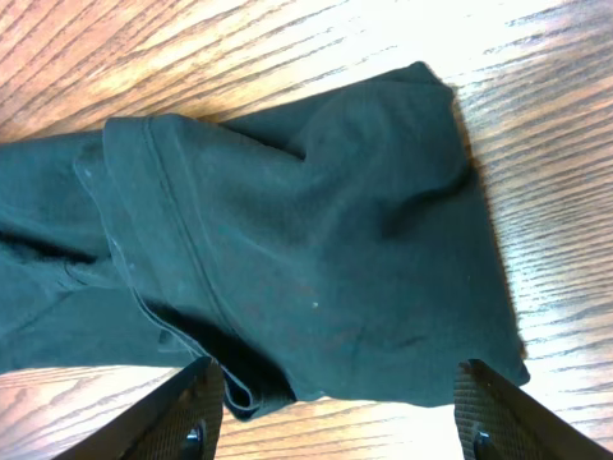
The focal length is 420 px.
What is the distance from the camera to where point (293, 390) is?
212mm

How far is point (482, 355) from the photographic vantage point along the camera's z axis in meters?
0.171

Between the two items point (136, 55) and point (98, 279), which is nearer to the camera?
point (136, 55)

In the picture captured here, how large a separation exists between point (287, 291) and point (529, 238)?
102mm

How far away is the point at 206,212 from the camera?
7.13 inches

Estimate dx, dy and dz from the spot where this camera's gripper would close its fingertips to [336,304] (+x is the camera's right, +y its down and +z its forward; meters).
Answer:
(0.006, -0.003, 0.079)

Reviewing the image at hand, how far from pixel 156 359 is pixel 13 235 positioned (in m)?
0.105

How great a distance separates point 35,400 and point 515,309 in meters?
0.370

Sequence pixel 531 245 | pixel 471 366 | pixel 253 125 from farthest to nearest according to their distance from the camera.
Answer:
pixel 253 125 → pixel 531 245 → pixel 471 366

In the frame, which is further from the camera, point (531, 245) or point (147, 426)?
point (531, 245)

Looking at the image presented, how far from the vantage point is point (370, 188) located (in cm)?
15.5

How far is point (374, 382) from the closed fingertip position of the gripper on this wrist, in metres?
0.102

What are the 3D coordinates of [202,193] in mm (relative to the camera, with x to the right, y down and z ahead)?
(-43, -15, 178)

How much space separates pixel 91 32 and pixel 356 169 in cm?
14.2

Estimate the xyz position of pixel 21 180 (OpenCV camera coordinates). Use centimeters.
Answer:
(-14.2, -2.5, 21.7)

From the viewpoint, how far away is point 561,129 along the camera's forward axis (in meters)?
0.139

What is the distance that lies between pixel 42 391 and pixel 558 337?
1.200 ft

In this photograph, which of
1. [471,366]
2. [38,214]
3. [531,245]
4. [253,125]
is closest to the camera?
[471,366]

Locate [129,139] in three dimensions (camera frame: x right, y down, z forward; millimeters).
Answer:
(-74, -38, 180)

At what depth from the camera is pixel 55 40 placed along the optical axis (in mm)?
206

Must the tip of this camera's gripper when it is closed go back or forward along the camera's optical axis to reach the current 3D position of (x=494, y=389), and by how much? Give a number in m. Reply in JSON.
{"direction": "back", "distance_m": 0.022}

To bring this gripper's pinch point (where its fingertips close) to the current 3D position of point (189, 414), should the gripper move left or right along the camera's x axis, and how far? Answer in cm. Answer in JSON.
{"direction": "left", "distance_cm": 2.8}

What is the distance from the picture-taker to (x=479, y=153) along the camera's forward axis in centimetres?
15.2

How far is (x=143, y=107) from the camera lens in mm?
202

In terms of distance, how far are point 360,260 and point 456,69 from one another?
0.079 m

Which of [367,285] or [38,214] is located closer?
[367,285]

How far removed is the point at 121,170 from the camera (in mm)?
188
